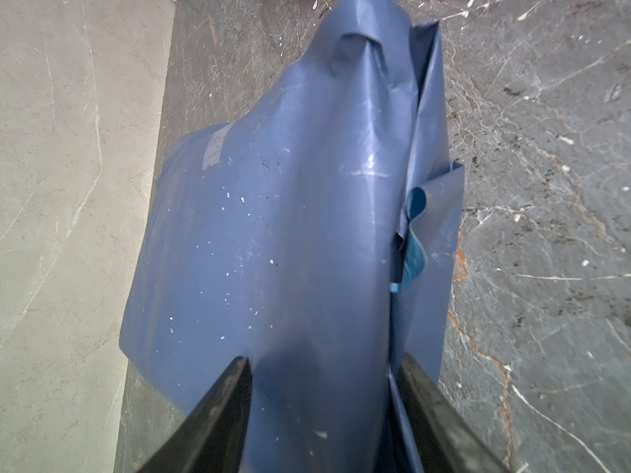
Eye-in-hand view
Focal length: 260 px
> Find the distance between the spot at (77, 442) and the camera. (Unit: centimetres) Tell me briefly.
From the viewpoint of this photo, the spot at (77, 442) is 34.5 cm away.
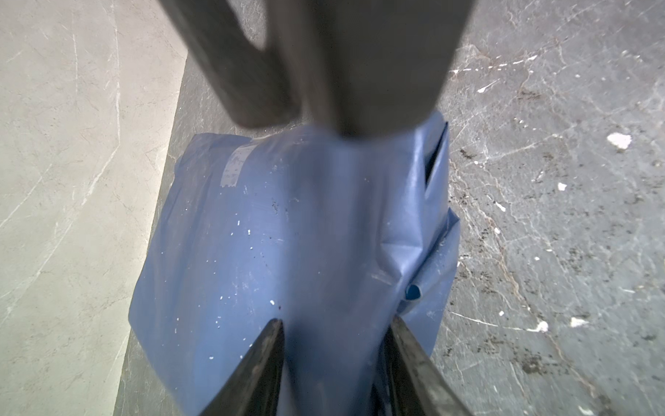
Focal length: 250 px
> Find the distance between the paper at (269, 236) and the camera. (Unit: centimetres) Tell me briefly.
From the viewpoint of this photo, the paper at (269, 236) is 11.0 cm away.
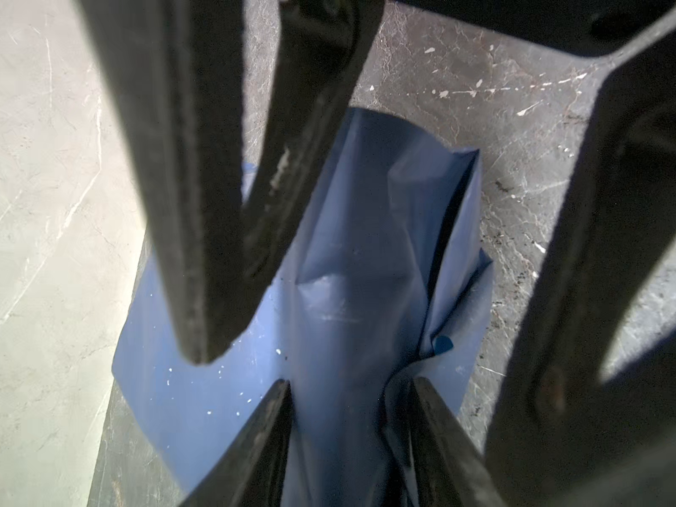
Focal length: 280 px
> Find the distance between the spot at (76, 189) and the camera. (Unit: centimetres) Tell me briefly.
From the viewpoint of this photo, the spot at (76, 189) is 40.2 cm away.
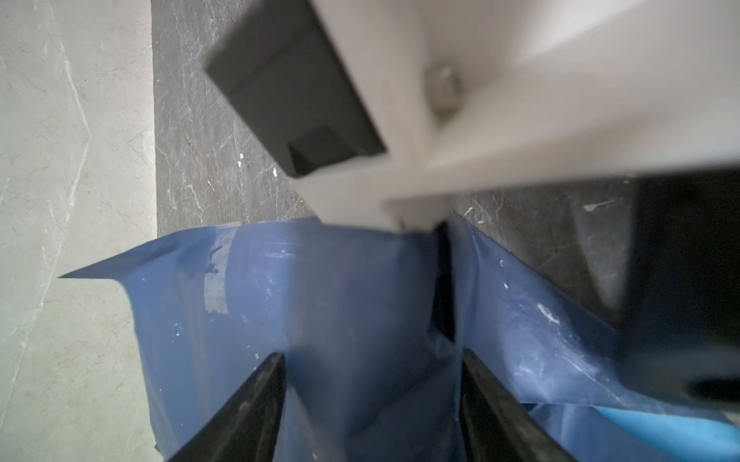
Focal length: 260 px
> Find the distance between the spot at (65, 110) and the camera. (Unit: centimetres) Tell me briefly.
From the viewpoint of this photo, the spot at (65, 110) is 32.1 cm away.
